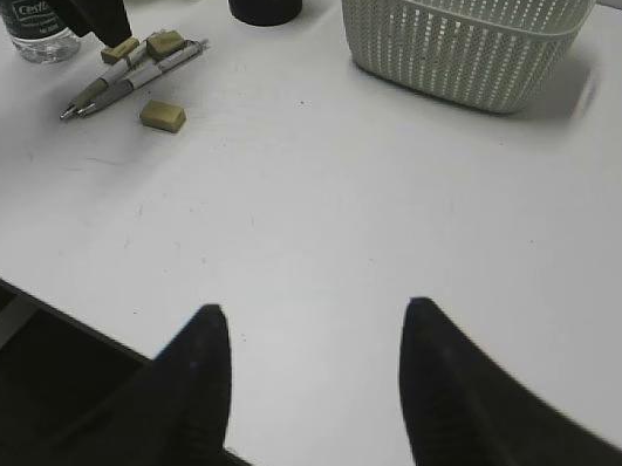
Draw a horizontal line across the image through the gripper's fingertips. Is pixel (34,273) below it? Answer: no
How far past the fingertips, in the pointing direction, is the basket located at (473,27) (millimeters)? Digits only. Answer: 367
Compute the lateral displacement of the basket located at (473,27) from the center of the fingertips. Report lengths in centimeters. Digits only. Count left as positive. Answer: -12.7
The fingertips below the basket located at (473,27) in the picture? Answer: yes
